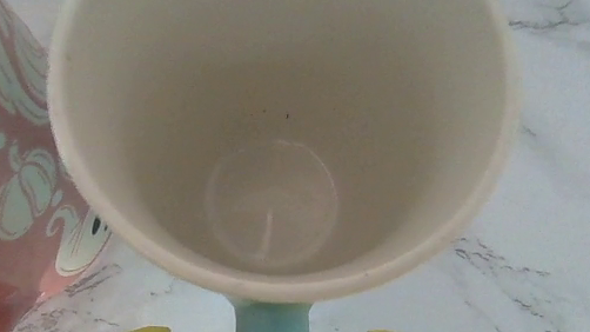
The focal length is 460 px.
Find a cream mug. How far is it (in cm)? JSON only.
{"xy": [283, 105], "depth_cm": 13.5}
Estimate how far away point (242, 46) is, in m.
0.12
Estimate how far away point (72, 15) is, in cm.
8.0
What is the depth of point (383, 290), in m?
0.17
